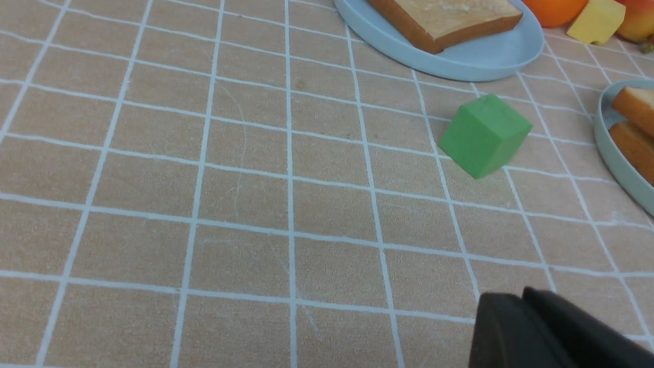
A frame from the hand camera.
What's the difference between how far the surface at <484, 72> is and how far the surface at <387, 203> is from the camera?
0.108 meters
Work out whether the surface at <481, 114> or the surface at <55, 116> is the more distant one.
the surface at <481, 114>
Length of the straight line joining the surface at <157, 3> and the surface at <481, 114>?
0.239 meters
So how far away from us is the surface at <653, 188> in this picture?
0.370 meters
